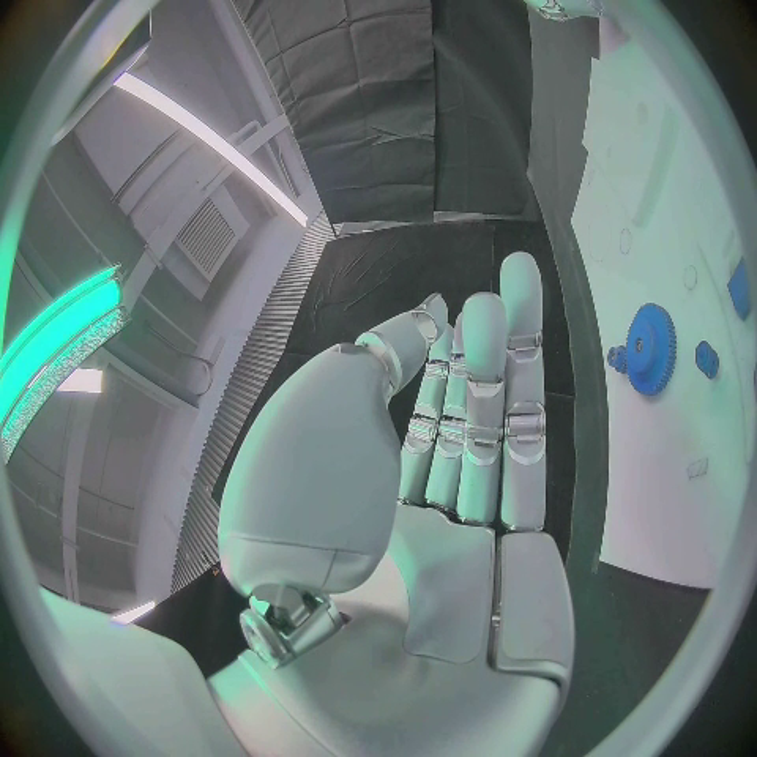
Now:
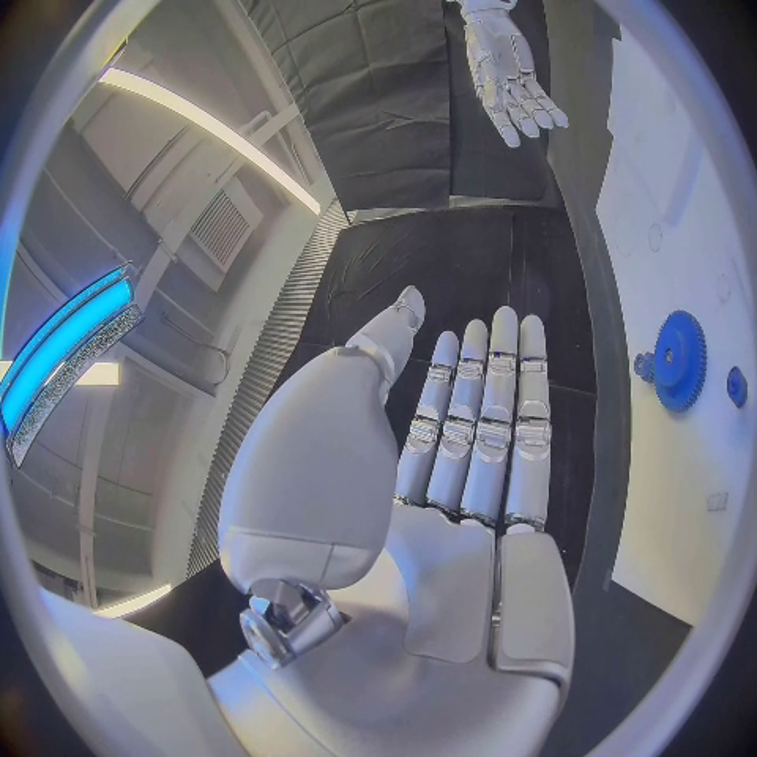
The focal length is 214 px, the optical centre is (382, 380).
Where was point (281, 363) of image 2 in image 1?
[266, 374]
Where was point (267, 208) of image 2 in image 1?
[253, 218]
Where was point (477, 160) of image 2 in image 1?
[460, 176]
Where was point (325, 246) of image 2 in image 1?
[312, 258]
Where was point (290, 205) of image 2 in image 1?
[277, 216]
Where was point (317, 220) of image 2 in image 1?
[304, 231]
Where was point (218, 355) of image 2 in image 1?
[201, 366]
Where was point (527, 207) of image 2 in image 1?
[508, 221]
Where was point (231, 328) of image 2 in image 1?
[215, 338]
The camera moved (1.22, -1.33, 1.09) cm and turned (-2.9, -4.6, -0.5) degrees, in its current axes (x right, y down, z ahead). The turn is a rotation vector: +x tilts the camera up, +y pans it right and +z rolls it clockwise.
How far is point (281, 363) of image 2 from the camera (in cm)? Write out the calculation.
Same point in image 1: (266, 374)
Lens distortion: too large to triangulate
Estimated depth ≈ 112.9 cm
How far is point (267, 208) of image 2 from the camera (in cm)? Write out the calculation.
Same point in image 1: (253, 218)
Lens distortion: too large to triangulate
Estimated depth ≈ 169.1 cm
